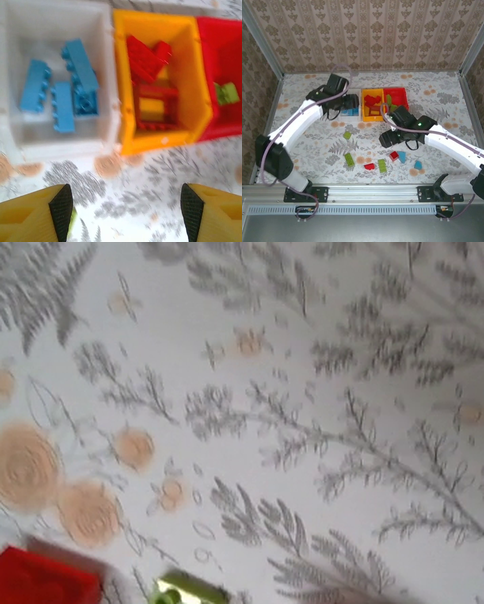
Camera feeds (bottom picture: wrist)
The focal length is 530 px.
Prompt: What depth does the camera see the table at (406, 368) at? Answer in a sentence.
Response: Looking through the camera, the table at (406, 368) is about 21.6 cm away.

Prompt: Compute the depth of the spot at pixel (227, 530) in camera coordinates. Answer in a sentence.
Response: Seen from the camera, the spot at pixel (227, 530) lies at a depth of 23.1 cm.

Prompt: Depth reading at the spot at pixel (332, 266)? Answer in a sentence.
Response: The spot at pixel (332, 266) sits 22.4 cm from the camera.

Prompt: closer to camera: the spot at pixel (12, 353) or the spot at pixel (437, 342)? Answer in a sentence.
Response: When the spot at pixel (12, 353) and the spot at pixel (437, 342) are compared by distance to the camera, the closer is the spot at pixel (437, 342).

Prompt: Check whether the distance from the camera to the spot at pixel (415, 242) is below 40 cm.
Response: Yep

